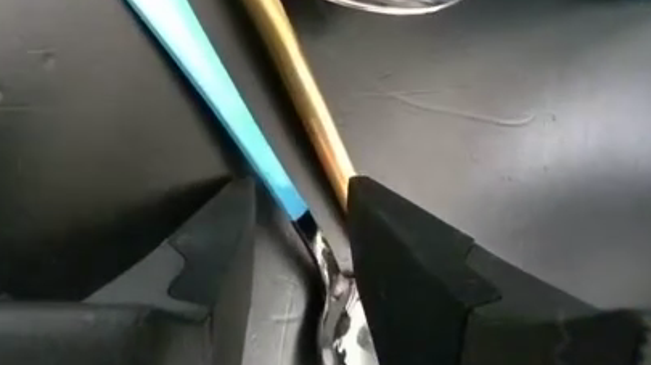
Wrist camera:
Query: Sweeping a vertical line from the image's left edge toward its right, would it reach the light-blue handle at (153,21) before the gold handle at (262,15)?
Result: yes
Query: Which side of the light-blue handle at (153,21) do I nudge, left or right, so it ends up closer to the middle of the image?
Result: left
